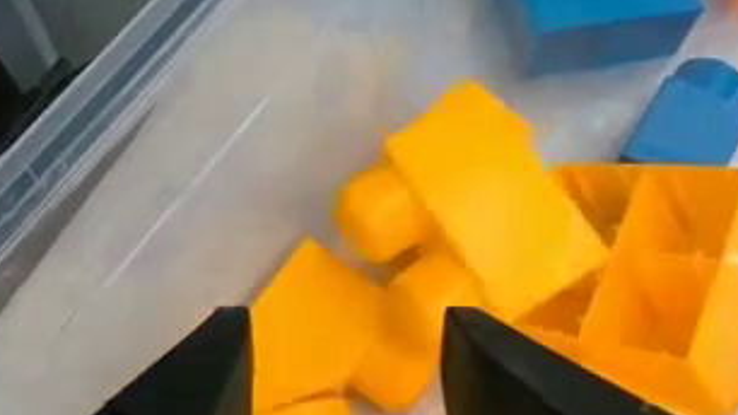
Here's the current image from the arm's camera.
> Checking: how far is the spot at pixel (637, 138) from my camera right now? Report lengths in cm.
~29.0 cm.
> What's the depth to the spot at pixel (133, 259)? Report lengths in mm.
~297 mm.
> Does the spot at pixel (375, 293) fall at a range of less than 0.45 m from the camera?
Yep.
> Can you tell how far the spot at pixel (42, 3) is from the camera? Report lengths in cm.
~134.4 cm.
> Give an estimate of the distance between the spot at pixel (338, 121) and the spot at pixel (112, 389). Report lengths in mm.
~139 mm.
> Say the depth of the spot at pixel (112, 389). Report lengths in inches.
~10.8 in.
